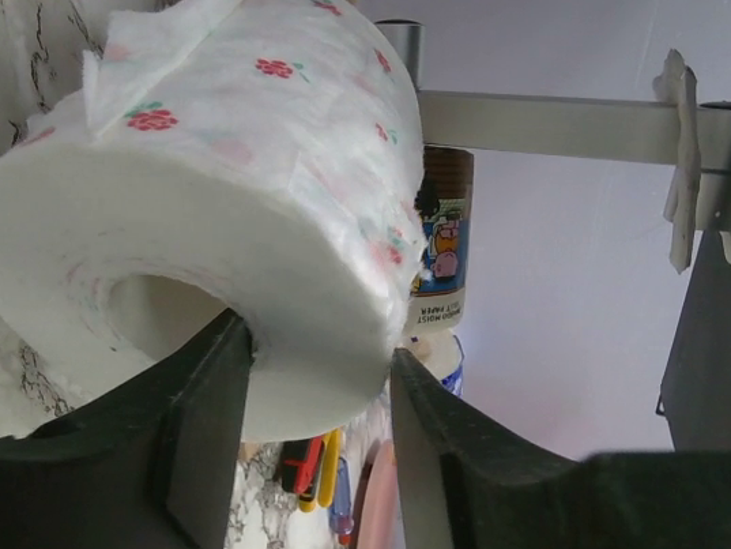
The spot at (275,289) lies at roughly 12.2 cm from the camera.
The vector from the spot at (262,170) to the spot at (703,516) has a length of 9.6 cm.
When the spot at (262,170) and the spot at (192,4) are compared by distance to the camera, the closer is the spot at (262,170).
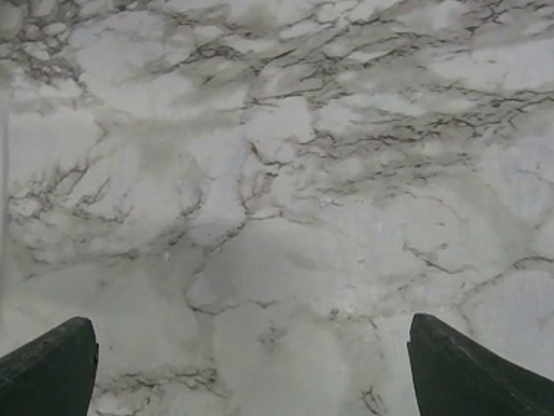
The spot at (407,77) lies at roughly 30.2 cm from the camera.
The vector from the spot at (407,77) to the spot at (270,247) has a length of 11.2 cm.
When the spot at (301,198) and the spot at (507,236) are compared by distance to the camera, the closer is the spot at (507,236).
